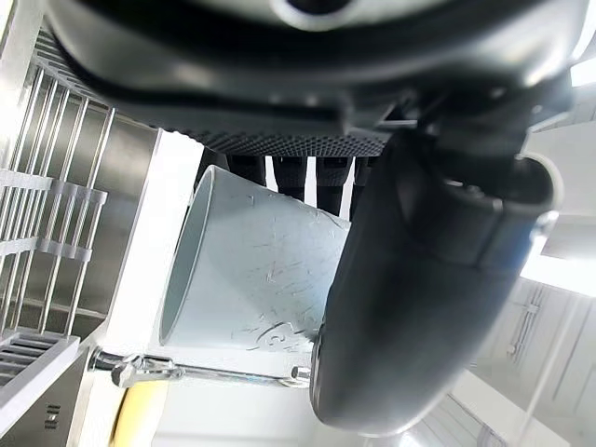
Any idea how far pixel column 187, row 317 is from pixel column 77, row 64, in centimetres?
6.9
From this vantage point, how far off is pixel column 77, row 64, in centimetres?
4.4
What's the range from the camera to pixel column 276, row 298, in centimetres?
9.6
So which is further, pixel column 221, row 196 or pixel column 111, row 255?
pixel column 111, row 255
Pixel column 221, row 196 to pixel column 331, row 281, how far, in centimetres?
4.9
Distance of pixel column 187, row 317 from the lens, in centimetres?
8.8
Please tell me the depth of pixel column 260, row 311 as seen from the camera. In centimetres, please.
9.6
